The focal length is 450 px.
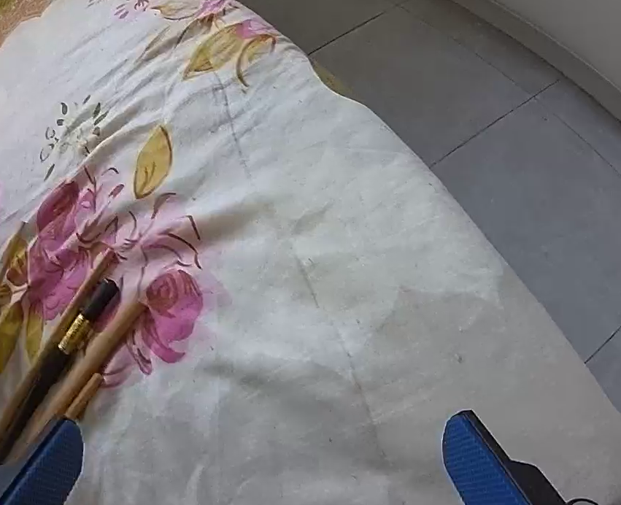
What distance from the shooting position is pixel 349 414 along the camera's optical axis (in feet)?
0.482

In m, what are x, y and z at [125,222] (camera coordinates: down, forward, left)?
(-0.016, 0.213, 0.092)

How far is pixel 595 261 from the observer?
1.493 ft

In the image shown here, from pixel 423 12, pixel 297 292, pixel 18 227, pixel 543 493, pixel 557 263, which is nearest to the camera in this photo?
pixel 543 493

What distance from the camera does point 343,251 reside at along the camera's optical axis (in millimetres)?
174

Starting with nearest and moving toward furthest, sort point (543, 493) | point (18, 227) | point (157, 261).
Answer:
point (543, 493)
point (157, 261)
point (18, 227)

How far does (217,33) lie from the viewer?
260 millimetres

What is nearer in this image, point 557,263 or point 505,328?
point 505,328

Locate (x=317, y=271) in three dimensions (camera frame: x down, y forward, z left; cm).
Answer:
(0.7, 17.3, -0.3)

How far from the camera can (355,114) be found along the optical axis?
0.668 feet

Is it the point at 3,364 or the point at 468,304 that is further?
the point at 3,364

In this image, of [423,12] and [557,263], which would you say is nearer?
[557,263]

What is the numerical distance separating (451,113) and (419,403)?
0.525 metres

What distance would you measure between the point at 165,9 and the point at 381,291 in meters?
0.275

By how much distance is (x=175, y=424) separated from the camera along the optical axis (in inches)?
6.36

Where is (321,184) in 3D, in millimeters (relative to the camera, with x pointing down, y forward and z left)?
(-29, 190, -5)

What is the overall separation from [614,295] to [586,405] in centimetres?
40.1

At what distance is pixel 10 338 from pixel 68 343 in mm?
54

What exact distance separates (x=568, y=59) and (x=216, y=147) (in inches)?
21.60

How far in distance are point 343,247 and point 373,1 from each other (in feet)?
2.353

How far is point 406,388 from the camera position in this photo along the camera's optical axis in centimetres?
14.6

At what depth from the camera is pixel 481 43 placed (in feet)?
2.055

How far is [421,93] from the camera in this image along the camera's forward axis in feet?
1.988
